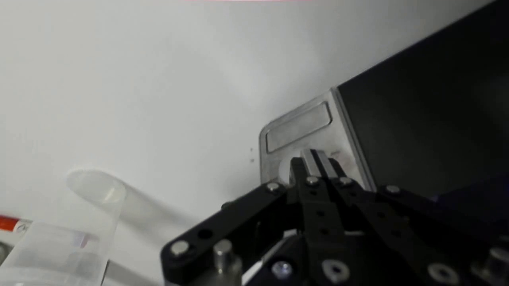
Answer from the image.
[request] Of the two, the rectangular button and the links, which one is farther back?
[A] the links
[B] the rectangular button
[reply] [B] the rectangular button
